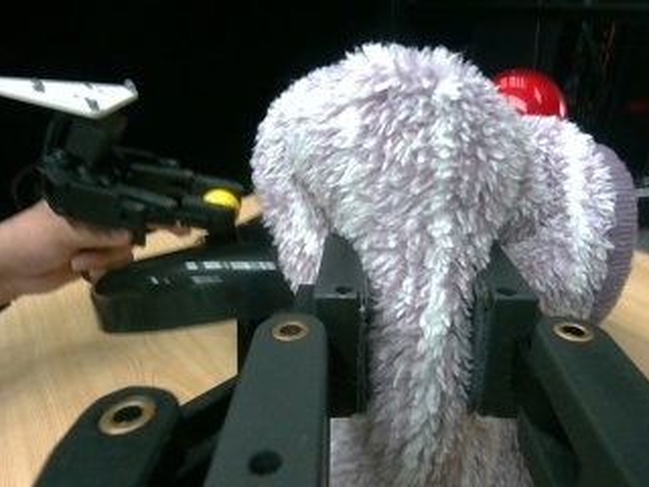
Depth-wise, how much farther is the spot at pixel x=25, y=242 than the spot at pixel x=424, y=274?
Roughly 24.6 centimeters farther from the camera.

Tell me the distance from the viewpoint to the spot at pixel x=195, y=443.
About 6.5 centimeters.

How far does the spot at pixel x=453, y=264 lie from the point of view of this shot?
Depth: 8.2 centimeters.

